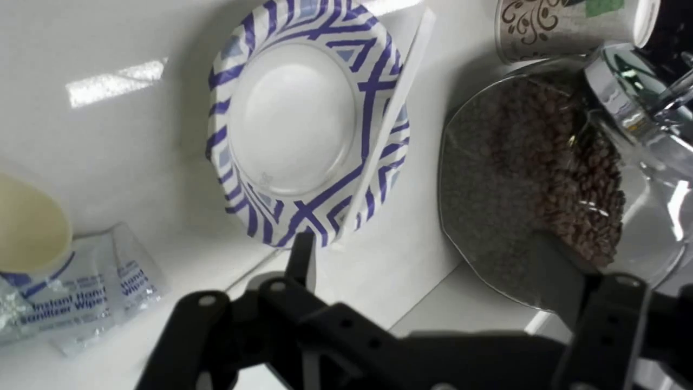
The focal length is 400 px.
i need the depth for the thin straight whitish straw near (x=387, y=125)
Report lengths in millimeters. The thin straight whitish straw near (x=387, y=125) sits about 286 mm away.
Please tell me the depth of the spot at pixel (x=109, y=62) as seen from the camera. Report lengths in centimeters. Roughly 17.9 cm from the viewpoint.
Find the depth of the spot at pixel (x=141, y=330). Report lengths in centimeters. I'd estimate 22.1 cm.
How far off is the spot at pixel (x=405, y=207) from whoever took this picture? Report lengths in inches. Depth: 14.2 in.
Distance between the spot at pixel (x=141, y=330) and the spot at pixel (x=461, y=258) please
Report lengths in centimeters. Looks like 33.4 cm.
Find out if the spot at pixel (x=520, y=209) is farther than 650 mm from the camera no
